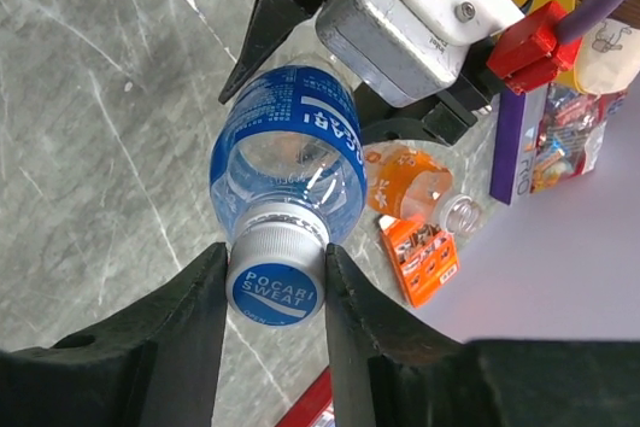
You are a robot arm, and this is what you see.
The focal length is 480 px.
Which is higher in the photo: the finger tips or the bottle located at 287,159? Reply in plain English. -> In the photo, the bottle located at 287,159 appears higher than the finger tips.
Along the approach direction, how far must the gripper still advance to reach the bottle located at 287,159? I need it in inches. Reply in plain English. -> Looking down the gripper's axis, the fingertips are behind the bottle located at 287,159 by 1.3 inches.
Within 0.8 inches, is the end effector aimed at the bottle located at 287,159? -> Yes.
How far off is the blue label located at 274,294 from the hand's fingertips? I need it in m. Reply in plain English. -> The blue label located at 274,294 lies roughly 0.016 metres from the fingertips.
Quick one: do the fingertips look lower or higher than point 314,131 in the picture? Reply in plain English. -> The fingertips are lower in the picture.
